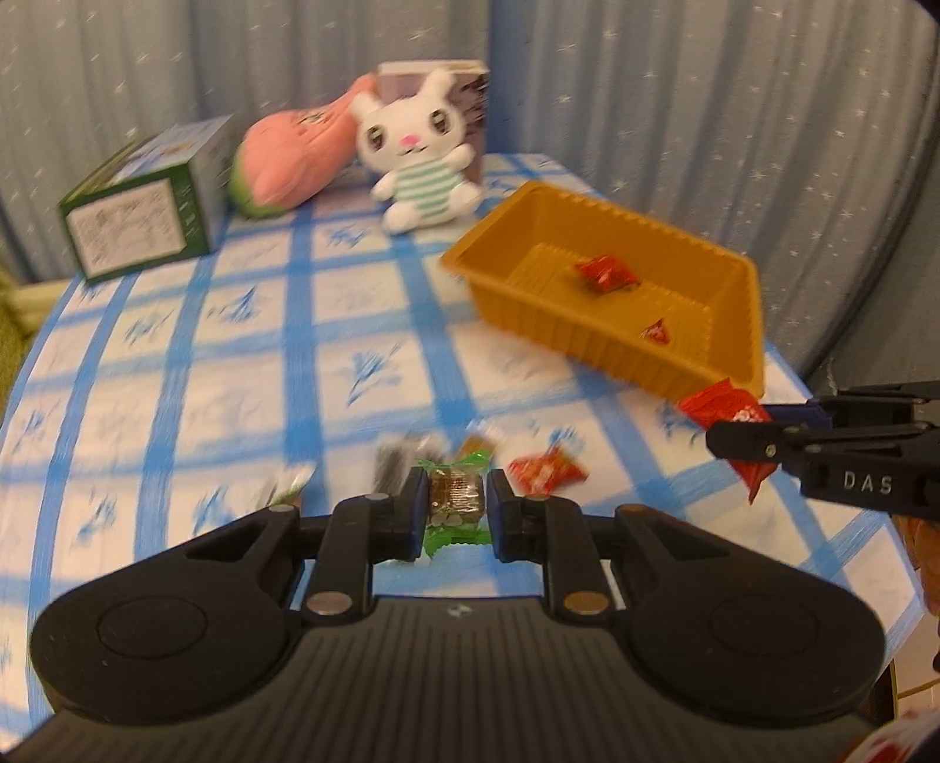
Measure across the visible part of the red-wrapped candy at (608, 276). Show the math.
Real span ≈ 3.6 cm
Edge pixels: (602, 255), (612, 290)
Span in pixels = √((612 − 602)² + (290 − 255)²) = 36 px
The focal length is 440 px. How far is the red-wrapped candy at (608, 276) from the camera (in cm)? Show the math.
Distance = focal length × real span ÷ span in pixels = 440 × 3.6 ÷ 36 = 44.0 cm
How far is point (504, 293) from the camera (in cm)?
32.4
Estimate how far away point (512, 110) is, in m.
0.711
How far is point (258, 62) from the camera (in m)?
0.570
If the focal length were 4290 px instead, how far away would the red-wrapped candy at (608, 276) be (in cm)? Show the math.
Distance = focal length × real span ÷ span in pixels = 4290 × 3.6 ÷ 36 = 429.0 cm
